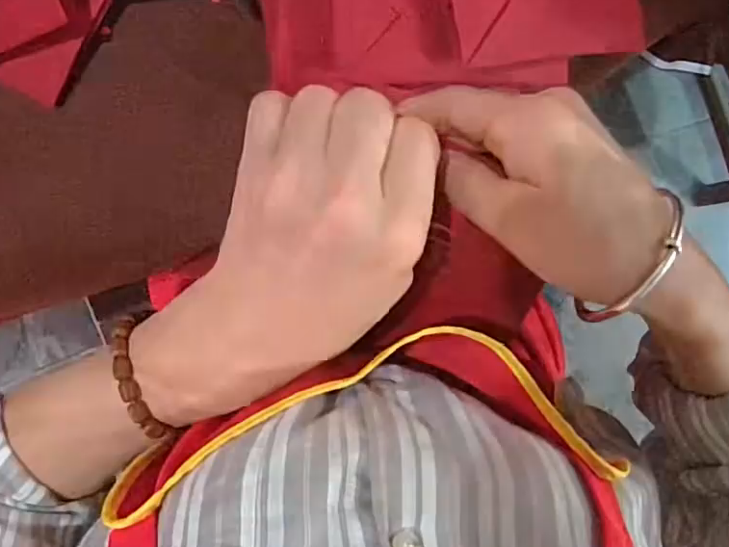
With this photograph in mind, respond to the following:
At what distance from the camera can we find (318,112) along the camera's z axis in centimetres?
19.9

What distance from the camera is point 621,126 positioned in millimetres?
906

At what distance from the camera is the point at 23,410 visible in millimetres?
235

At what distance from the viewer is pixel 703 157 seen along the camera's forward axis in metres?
0.936

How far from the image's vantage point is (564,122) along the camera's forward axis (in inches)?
7.24

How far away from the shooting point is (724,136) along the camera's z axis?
0.806 meters

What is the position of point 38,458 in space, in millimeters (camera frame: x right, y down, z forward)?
(-146, 83, 230)

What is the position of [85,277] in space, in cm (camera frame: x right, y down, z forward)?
(-19.1, 0.0, 37.8)

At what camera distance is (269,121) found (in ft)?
0.666

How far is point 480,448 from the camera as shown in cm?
19.9

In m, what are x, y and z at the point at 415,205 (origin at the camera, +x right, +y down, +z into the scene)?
(0.017, -0.022, 0.194)

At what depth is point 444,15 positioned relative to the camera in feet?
0.919
